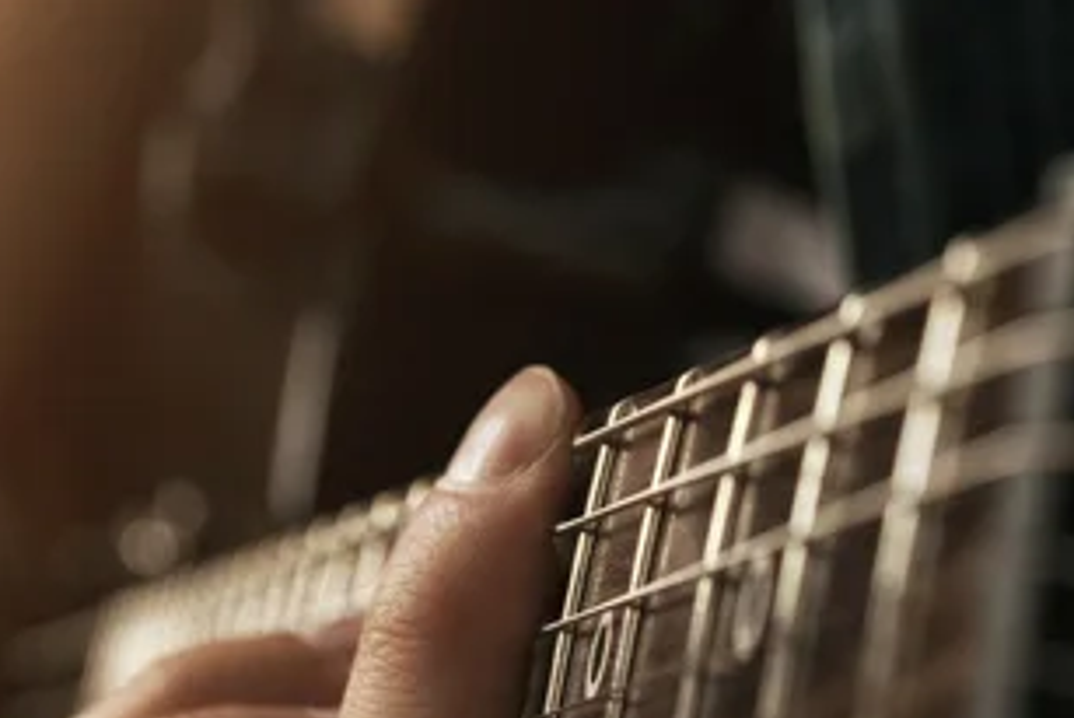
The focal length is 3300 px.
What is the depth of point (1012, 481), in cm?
34.5
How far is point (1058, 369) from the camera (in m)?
0.35
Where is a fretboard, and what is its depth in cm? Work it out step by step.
Location: (739, 607)
Endpoints: (89, 691), (1033, 488)
Apparent span = √((1033 - 89)² + (691 - 488)²) = 966 px
True span ≈ 11.0 cm
Depth = focal length · true span / apparent span = 3300 · 11.0 / 966 = 37.6 cm
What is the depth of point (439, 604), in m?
0.41
